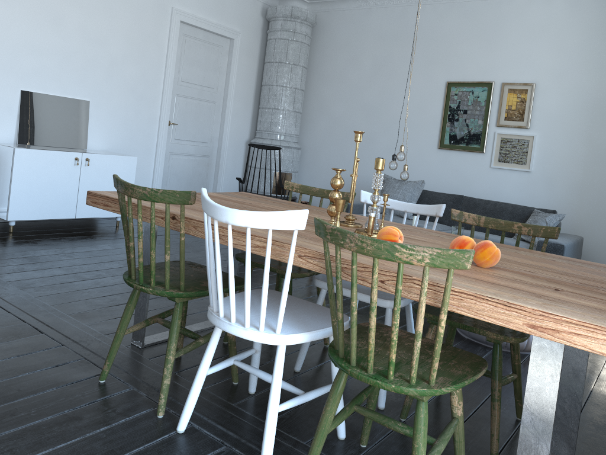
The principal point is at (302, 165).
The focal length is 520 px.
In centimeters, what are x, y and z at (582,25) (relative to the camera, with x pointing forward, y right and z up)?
(545, 292, 146)

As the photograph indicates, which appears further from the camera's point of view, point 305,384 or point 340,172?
point 305,384

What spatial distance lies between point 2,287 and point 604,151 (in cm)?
536

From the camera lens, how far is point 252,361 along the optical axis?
2086mm

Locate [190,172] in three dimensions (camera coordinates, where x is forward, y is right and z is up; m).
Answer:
(6.69, -1.45, -0.09)

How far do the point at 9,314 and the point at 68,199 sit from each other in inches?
88.6

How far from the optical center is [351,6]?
7123 mm

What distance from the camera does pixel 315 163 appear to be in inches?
290

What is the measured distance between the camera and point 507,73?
231 inches

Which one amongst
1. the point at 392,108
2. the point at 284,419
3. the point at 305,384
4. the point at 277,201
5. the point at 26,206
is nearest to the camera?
the point at 284,419

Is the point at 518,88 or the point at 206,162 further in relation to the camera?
the point at 206,162

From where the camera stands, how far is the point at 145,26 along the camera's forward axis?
19.2 ft

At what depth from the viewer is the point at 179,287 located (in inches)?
77.5

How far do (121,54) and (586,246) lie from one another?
17.3 ft

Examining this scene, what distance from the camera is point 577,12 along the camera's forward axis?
18.0 feet

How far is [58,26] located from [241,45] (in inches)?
100

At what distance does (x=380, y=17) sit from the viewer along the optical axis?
686cm

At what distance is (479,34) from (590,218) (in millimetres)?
2382

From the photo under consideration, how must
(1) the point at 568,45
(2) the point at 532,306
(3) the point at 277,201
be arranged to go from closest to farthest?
(2) the point at 532,306
(3) the point at 277,201
(1) the point at 568,45

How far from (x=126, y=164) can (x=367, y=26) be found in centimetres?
367

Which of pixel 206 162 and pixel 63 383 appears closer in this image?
pixel 63 383

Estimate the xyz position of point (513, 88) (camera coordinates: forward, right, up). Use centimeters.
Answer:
(581, 235, 85)

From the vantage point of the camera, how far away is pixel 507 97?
5.86 meters
